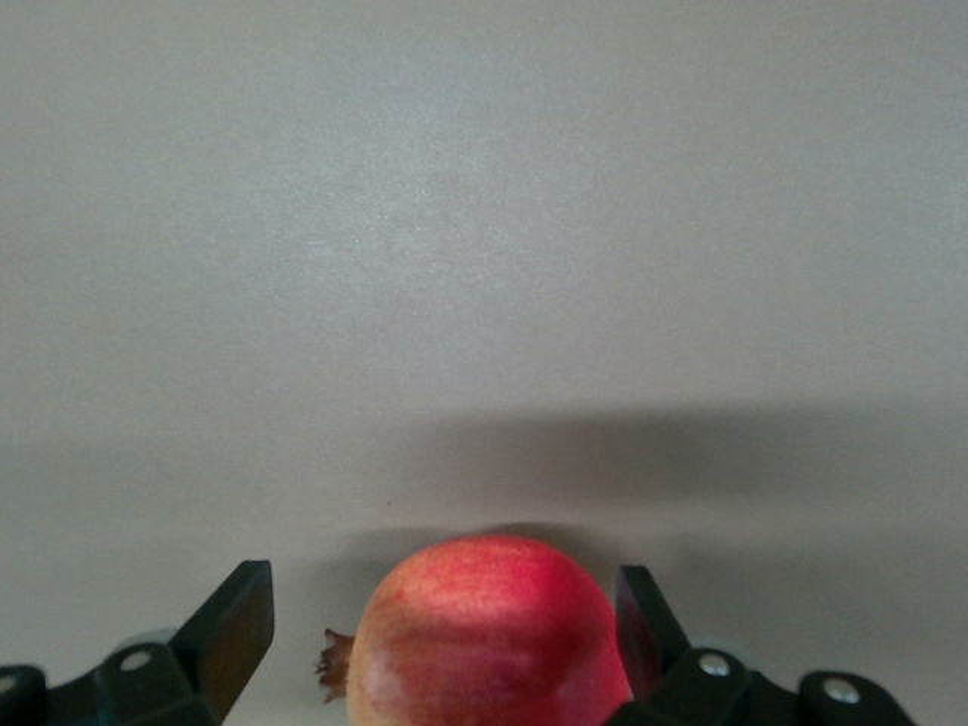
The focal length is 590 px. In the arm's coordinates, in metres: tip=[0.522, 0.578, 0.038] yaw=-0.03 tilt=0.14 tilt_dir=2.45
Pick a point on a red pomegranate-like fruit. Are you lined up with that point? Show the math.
Red pomegranate-like fruit: pixel (484, 636)
Spot straight below the gripper: (449, 578)
Offset right in the image: about 0.011 m
Offset up in the image: about -0.012 m
Image right, in the arm's axes = (cos(yaw), sin(yaw)) = (cos(-0.03), sin(-0.03)) = (1.000, -0.030)
Image up, in the arm's axes = (-sin(yaw), cos(yaw)) = (0.030, 1.000)
Move = offset right * image right + offset up * image up = 0.011 * (1.000, -0.030) + (-0.012) * (0.030, 1.000) = (0.011, -0.012) m
Target = tip + move = (0.522, 0.578) + (0.011, -0.012) = (0.533, 0.566) m
Distance to move = sqrt(0.011^2 + (-0.012)^2) = 0.016 m
Lined up (within 0.02 m)? 0.016 < 0.02, so yes
